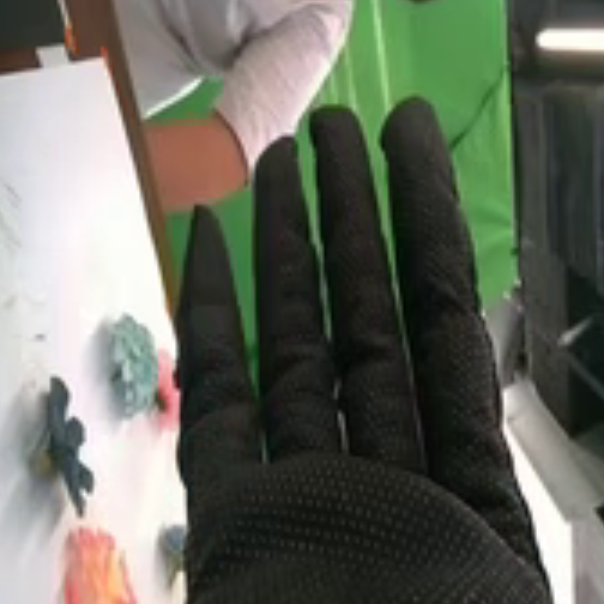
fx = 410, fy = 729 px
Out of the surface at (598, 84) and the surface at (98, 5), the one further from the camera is the surface at (598, 84).
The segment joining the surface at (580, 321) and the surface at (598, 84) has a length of 0.94 m.
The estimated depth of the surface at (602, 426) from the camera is 2.92 m.
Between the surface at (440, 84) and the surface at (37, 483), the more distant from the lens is the surface at (440, 84).
